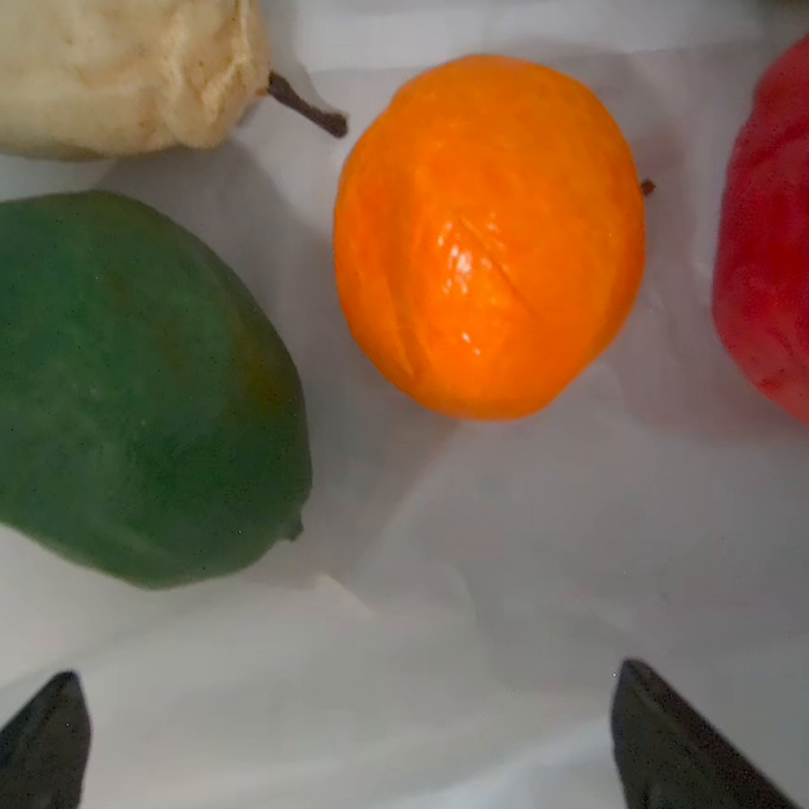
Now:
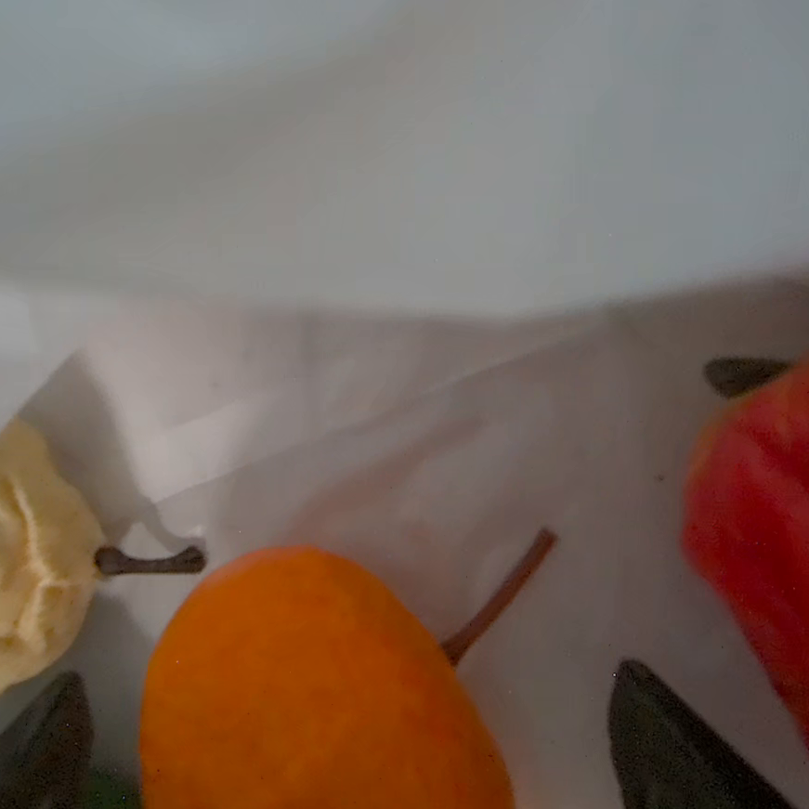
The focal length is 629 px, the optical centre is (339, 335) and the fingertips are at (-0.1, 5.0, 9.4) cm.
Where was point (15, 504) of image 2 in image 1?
out of view
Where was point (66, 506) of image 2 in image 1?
[261, 14]
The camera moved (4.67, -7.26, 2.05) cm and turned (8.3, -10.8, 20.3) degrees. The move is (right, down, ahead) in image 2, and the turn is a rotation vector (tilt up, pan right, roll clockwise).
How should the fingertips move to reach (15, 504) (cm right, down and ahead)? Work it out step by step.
In image 1: out of view, so can't triangulate
Depth by eye ≈ 11.9 cm
Right of the camera ≈ -6.2 cm
Down from the camera ≈ 3.0 cm
Offset = (right, down, depth) - fingertips = (-6.2, 3.0, 11.9) - (-0.1, 5.0, 9.4) = (-6.1, -2.0, 2.5) cm
Between the fingers? no
